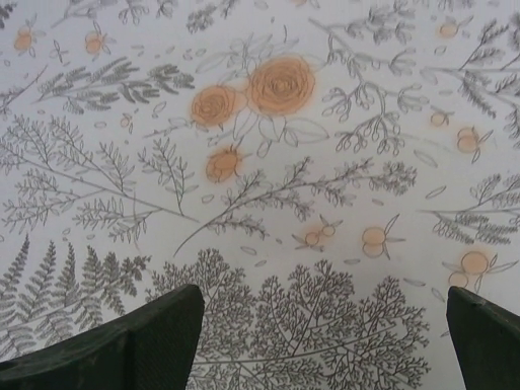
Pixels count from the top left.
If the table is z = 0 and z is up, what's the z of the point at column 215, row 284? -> ~0.0 centimeters
